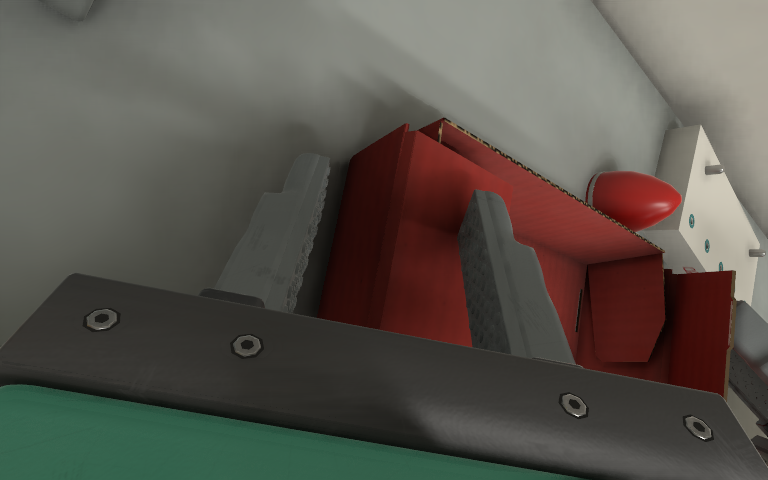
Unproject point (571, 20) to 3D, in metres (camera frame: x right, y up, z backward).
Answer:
(0.129, 0.151, -0.336)

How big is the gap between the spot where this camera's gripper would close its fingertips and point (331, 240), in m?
0.053

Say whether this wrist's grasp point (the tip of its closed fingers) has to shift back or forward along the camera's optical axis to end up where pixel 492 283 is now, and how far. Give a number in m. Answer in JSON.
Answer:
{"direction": "back", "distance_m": 0.042}

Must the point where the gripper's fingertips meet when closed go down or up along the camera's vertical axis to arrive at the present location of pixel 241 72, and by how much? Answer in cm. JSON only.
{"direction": "up", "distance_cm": 4.9}

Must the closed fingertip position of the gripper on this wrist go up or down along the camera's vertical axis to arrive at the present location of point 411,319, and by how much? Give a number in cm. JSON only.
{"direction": "down", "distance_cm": 4.0}

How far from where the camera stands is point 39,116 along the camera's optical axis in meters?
0.143

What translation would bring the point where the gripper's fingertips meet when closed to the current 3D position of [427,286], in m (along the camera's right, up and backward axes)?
(0.010, -0.030, 0.001)

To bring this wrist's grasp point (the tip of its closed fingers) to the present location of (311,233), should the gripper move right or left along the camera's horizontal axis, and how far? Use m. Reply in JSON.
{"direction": "left", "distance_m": 0.025}

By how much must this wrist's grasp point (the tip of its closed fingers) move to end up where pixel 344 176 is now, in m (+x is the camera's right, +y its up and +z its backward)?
(-0.021, 0.014, -0.048)

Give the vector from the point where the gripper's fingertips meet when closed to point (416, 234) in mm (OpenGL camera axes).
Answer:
(6, -12, 3)

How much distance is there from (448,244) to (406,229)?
1.9 centimetres

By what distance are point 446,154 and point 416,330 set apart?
0.201 ft

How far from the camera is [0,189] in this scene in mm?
137

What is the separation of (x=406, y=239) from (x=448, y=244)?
0.019 meters

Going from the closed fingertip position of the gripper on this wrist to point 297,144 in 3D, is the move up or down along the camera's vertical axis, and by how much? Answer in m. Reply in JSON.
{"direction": "up", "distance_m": 0.025}

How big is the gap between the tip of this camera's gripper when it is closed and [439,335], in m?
0.049

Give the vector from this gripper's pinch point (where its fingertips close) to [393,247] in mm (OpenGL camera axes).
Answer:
(-1, -16, 8)

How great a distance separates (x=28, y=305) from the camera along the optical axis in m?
0.141

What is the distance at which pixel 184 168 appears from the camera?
169 millimetres

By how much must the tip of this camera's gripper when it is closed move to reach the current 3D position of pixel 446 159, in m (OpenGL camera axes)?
(0.018, 0.014, -0.006)
